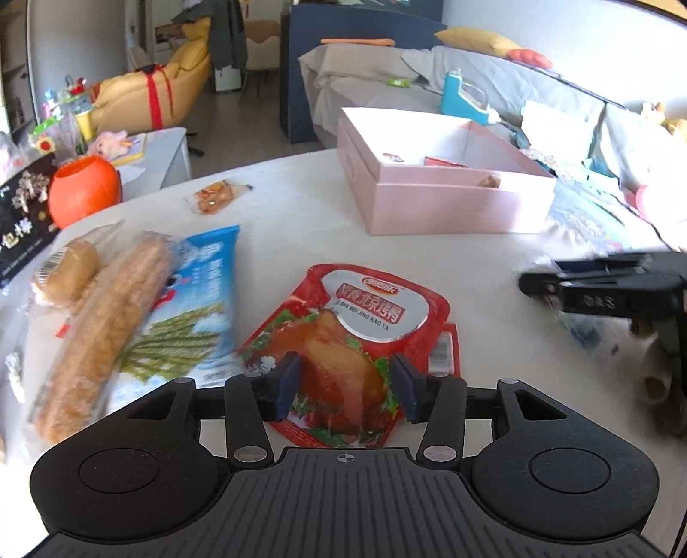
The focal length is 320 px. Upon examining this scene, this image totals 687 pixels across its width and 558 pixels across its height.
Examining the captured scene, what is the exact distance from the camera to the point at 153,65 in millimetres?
1185

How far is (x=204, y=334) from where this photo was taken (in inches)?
6.33

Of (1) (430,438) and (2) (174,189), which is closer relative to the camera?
(1) (430,438)

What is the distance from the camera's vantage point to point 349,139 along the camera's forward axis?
1.072ft

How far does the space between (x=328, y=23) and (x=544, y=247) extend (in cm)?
177.8

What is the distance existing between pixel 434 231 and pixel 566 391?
0.180m

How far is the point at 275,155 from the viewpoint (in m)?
1.704

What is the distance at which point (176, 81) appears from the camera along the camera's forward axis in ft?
4.118

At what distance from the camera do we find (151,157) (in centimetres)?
71.7

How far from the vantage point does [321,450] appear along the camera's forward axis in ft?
0.202

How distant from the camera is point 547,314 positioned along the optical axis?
0.222 m

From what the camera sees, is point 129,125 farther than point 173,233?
Yes

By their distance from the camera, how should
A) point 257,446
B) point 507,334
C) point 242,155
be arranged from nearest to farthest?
point 257,446
point 507,334
point 242,155

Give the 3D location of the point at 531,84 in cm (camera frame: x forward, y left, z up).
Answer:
(93.7, -74.4, 79.3)

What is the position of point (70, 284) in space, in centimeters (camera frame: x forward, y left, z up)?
(16.0, 18.8, -0.1)

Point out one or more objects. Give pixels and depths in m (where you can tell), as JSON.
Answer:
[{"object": "pale wall", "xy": [558, 25]}, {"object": "yellow cushion", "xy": [477, 41], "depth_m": 1.096}]

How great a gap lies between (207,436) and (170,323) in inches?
2.74

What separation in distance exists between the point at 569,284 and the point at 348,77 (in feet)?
5.304
